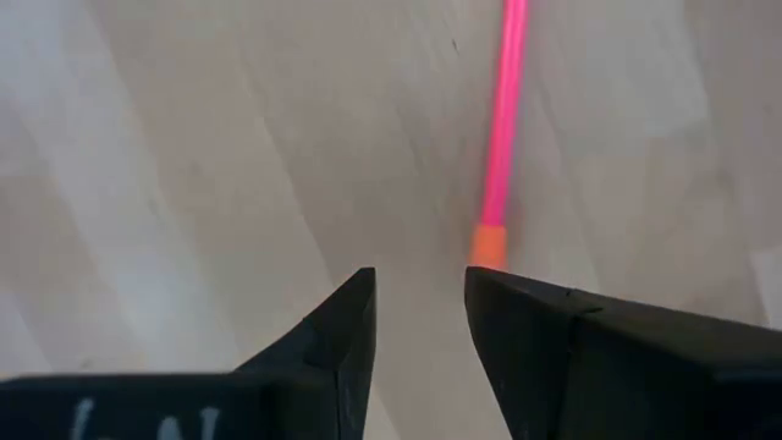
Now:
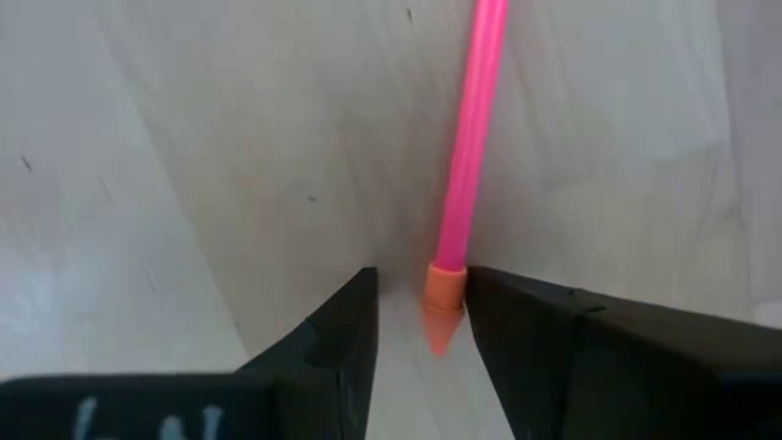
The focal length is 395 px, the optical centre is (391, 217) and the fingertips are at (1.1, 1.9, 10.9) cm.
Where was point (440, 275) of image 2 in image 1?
[484, 234]
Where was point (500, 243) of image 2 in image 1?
[529, 216]
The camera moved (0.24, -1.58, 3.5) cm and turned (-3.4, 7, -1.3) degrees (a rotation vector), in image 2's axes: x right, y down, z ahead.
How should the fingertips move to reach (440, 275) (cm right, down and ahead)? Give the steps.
Match in image 1: (484, 234)
Lens distortion: small
Without the rotation = (484, 234) rotated by (3.4, -7, 1.3) degrees = (434, 212)
Shift in y = 212 − 275 = -63 px
Pixels from centre = 212 − 217 = -5 px
Depth = (focal length × move down − pixels from centre × move ahead) ÷ shift = (395 × (-1.58) − (-5) × 3.5) ÷ (-63) = (-624.1 − (-17.5)) ÷ (-63) = -606.6 ÷ (-63) = 9.6 cm
Right of the camera = (x − centre x) × depth ÷ focal length = (440 − 391) × 9.6 ÷ 395 = 1.2 cm
Down from the camera = (y − centre y) × depth ÷ focal length = (275 − 217) × 9.6 ÷ 395 = 1.4 cm
From the fingertips = (right, down, depth) − fingertips = (1.2, 1.4, 9.6) − (1.1, 1.9, 10.9) = (0.1, -0.5, -1.3) cm
Between the fingers? yes
